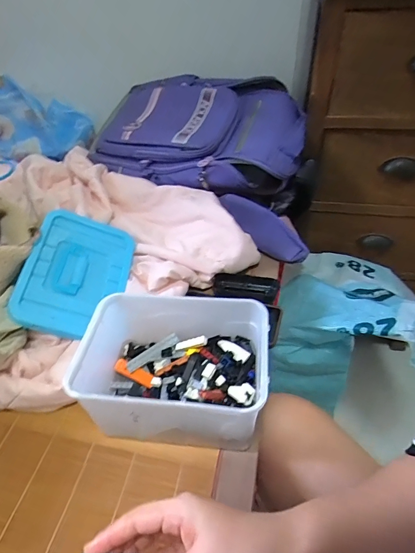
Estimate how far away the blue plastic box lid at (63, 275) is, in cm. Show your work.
Opposite edges: (96, 221), (50, 334)
Actual size ≈ 19.3 cm
Size in pixels = √((96 − 50)² + (334 − 221)²) = 122 px
Focal length ≈ 360 px
Distance from the camera = focal length × actual size ÷ size in pixels = 360 × 19.3 ÷ 122 = 57.0 cm
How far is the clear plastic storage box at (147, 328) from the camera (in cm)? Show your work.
Opposite edges: (63, 377), (268, 376)
Actual size ≈ 25.7 cm
Size in pixels = √((268 − 63)² + (377 − 376)²) = 205 px
Distance from the camera = focal length × actual size ÷ size in pixels = 360 × 25.7 ÷ 205 = 45.1 cm
